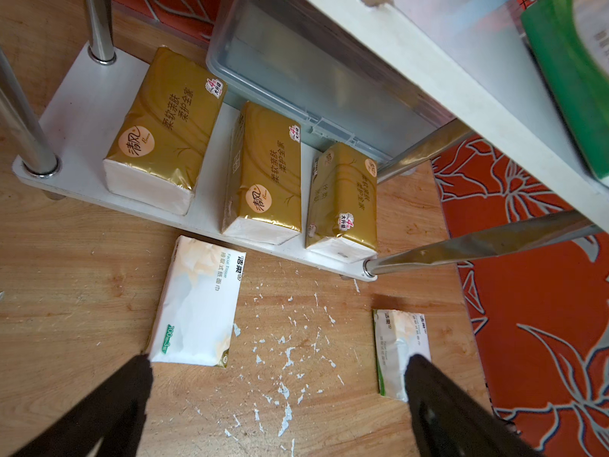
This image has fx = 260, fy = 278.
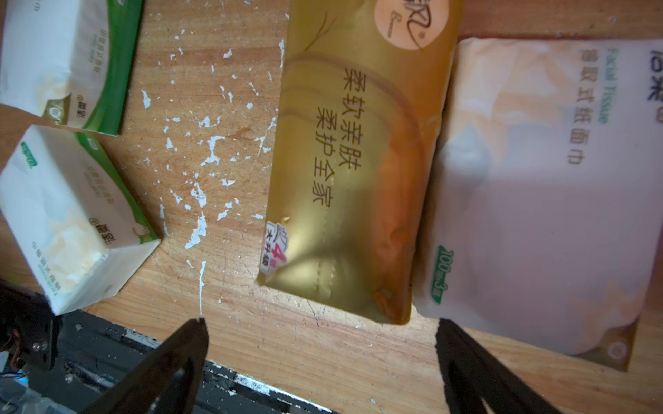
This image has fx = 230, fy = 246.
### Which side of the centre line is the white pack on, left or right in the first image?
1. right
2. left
2

